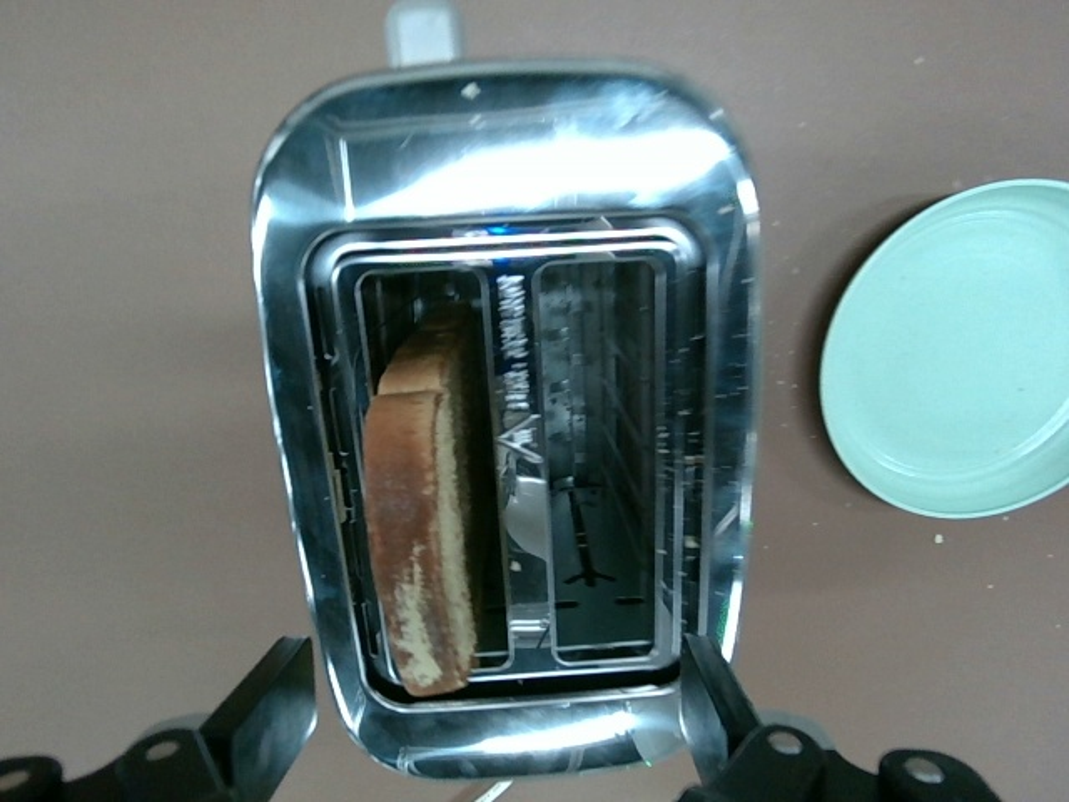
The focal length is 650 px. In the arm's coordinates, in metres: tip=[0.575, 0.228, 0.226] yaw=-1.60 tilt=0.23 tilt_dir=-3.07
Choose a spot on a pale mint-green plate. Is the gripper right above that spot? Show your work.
Pale mint-green plate: pixel (944, 366)
Where the gripper would land: (504, 544)
Offset right in the picture: about 0.262 m
Offset up in the picture: about 0.010 m
Picture right, in the arm's axes = (cos(yaw), sin(yaw)) = (cos(-1.60), sin(-1.60)) = (-0.029, -1.000)
Picture up, in the arm's axes = (-sin(yaw), cos(yaw)) = (1.000, -0.029)
Move = offset right * picture right + offset up * picture up = 0.262 * (-0.029, -1.000) + 0.010 * (1.000, -0.029) = (0.002, -0.262) m
Target = tip + move = (0.575, 0.228) + (0.002, -0.262) = (0.577, -0.034) m
Distance to move = sqrt(0.002^2 + (-0.262)^2) = 0.262 m
Lined up (within 0.02 m)? 0.262 >= 0.02, so no
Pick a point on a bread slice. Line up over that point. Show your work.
Bread slice: pixel (418, 438)
Where the gripper would land: (504, 544)
Offset right in the picture: about -0.020 m
Offset up in the picture: about 0.049 m
Picture right, in the arm's axes = (cos(yaw), sin(yaw)) = (cos(-1.60), sin(-1.60)) = (-0.029, -1.000)
Picture up, in the arm's axes = (-sin(yaw), cos(yaw)) = (1.000, -0.029)
Move = offset right * picture right + offset up * picture up = -0.020 * (-0.029, -1.000) + 0.049 * (1.000, -0.029) = (0.050, 0.019) m
Target = tip + move = (0.575, 0.228) + (0.050, 0.019) = (0.625, 0.247) m
Distance to move = sqrt(0.050^2 + 0.019^2) = 0.053 m
Lined up before the move (within 0.02 m)? 0.053 >= 0.02, so no
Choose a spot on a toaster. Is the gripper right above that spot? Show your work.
Toaster: pixel (570, 201)
Where the gripper would land: (504, 544)
Offset right in the picture: about 0.022 m
Offset up in the picture: about 0.109 m
Picture right, in the arm's axes = (cos(yaw), sin(yaw)) = (cos(-1.60), sin(-1.60)) = (-0.029, -1.000)
Picture up, in the arm's axes = (-sin(yaw), cos(yaw)) = (1.000, -0.029)
Move = offset right * picture right + offset up * picture up = 0.022 * (-0.029, -1.000) + 0.109 * (1.000, -0.029) = (0.108, -0.025) m
Target = tip + move = (0.575, 0.228) + (0.108, -0.025) = (0.683, 0.203) m
Distance to move = sqrt(0.108^2 + (-0.025)^2) = 0.111 m
Lined up (within 0.02 m)? 0.111 >= 0.02, so no
